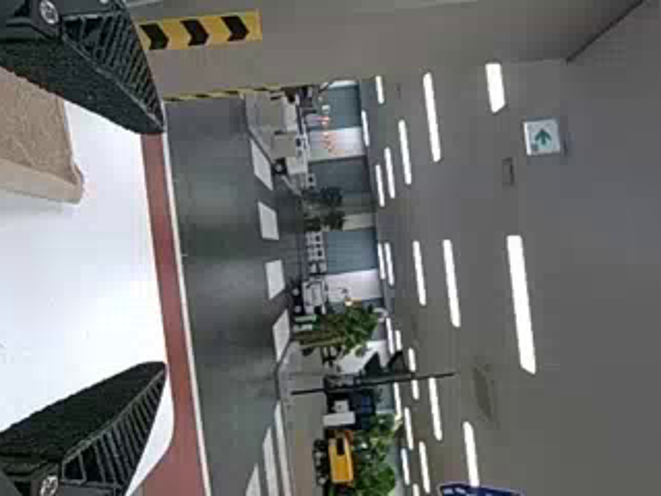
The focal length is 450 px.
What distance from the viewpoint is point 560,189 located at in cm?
320.0

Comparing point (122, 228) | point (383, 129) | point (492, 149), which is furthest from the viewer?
point (383, 129)

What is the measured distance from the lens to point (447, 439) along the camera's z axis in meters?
7.838

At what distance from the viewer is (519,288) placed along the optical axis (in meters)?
4.080

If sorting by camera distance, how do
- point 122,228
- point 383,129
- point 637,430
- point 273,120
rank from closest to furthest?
1. point 122,228
2. point 637,430
3. point 273,120
4. point 383,129

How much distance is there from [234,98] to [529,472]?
18.234 ft

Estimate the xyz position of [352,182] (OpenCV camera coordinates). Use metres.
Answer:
(0.526, -1.550, 10.670)

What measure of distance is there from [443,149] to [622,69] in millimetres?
3879

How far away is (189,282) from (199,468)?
1250 millimetres

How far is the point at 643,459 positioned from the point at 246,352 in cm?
350.6

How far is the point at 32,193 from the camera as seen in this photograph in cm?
31.1

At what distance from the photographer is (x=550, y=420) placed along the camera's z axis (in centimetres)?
383.5

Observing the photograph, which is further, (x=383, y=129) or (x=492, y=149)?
(x=383, y=129)

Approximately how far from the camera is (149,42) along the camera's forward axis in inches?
83.81

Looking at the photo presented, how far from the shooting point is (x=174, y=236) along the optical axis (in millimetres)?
3029

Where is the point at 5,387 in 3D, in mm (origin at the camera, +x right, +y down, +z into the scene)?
(-211, 90, 295)

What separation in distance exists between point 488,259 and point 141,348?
481.3 cm

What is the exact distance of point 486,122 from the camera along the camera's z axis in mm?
4506

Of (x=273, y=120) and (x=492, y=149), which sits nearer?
(x=492, y=149)

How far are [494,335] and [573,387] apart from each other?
1.634 m

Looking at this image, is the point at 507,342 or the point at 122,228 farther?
the point at 507,342

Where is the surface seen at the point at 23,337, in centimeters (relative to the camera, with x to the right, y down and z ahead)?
(-21.4, 6.3, 31.7)

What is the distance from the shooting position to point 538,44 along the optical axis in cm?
260.3
